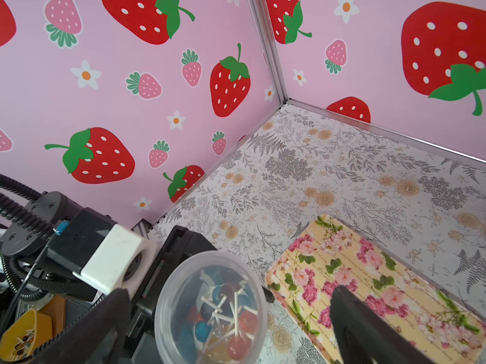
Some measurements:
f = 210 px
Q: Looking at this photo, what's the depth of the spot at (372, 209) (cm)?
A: about 51.1 centimetres
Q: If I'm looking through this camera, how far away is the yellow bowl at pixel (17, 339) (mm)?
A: about 640 millimetres
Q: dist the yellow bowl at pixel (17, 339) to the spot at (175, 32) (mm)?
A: about 1033 millimetres
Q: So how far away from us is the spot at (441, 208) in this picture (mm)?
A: about 463 millimetres
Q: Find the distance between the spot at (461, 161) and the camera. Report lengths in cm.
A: about 49.8 centimetres
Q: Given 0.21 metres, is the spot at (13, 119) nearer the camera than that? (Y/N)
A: N
